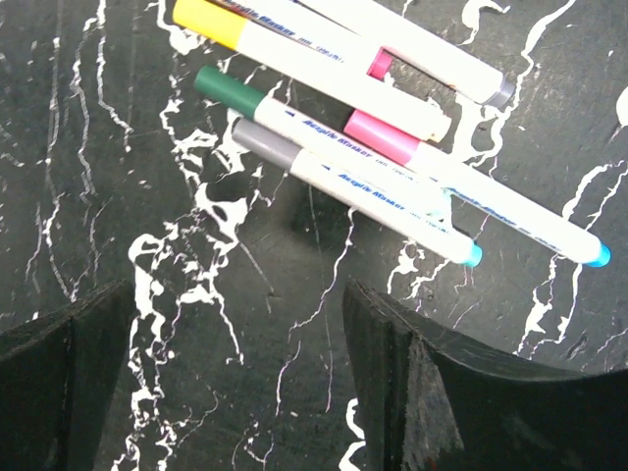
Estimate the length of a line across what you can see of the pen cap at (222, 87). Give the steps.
Physical size ≈ 2.9 cm
Edge pixels: (197, 74), (257, 106)
Apparent size = sqrt((257 - 197)^2 + (106 - 74)^2) = 68 px
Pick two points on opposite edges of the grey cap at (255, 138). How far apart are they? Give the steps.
Physical size ≈ 3.1 cm
Edge pixels: (233, 126), (294, 159)
Apparent size = sqrt((294 - 233)^2 + (159 - 126)^2) = 69 px
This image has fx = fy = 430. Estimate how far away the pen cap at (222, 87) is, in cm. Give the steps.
Distance = focal length * physical size / apparent size = 430 * 2.9 / 68 = 18.3 cm
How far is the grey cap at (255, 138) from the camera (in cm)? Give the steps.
Distance = focal length * physical size / apparent size = 430 * 3.1 / 69 = 19.3 cm
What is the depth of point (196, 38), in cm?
18.8
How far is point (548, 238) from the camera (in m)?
0.178
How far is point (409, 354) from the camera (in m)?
0.080
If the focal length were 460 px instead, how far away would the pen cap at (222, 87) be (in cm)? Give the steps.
Distance = focal length * physical size / apparent size = 460 * 2.9 / 68 = 19.6 cm
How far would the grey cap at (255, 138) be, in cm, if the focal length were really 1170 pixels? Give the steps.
Distance = focal length * physical size / apparent size = 1170 * 3.1 / 69 = 52.6 cm
